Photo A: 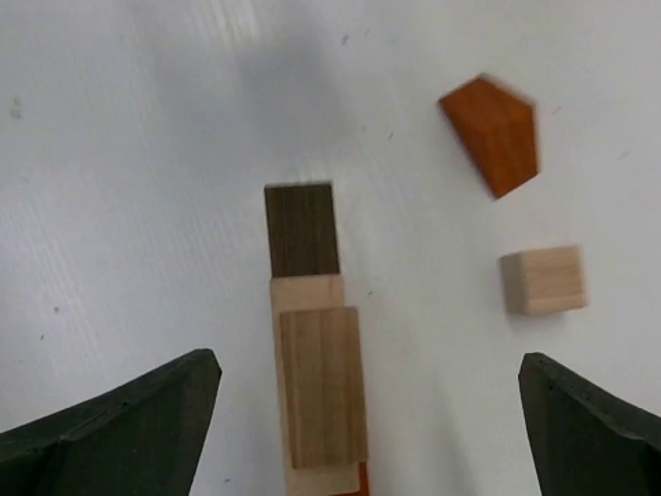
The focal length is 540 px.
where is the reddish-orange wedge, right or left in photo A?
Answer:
Right.
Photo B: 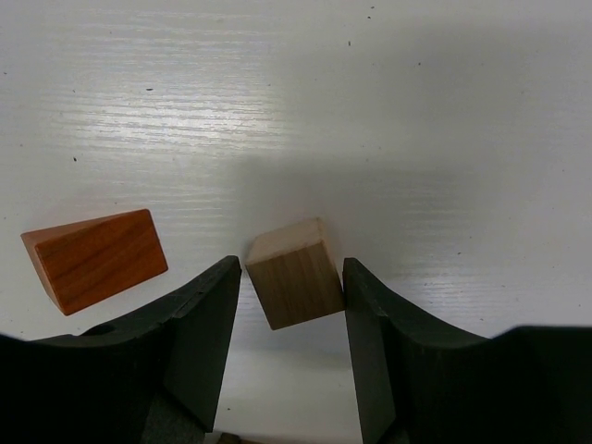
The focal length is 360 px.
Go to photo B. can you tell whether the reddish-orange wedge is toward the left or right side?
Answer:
Left.
